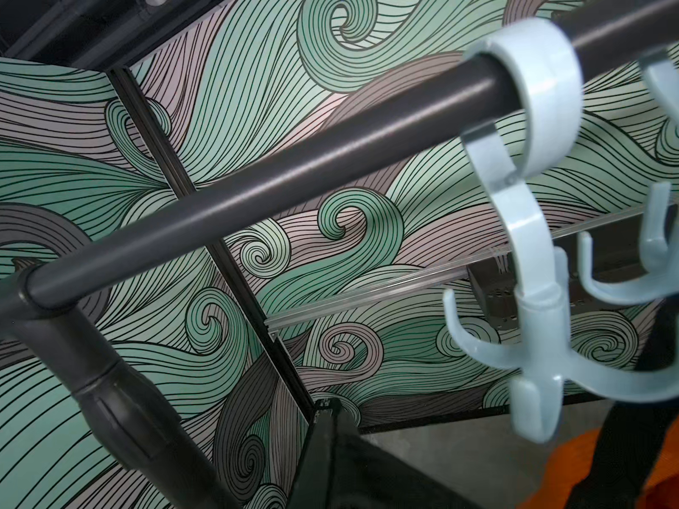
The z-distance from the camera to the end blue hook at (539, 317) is 0.11 m.
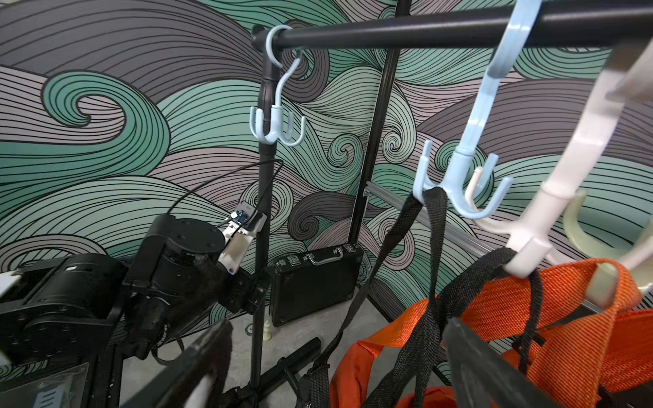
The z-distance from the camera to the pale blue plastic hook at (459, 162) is 0.17 m.
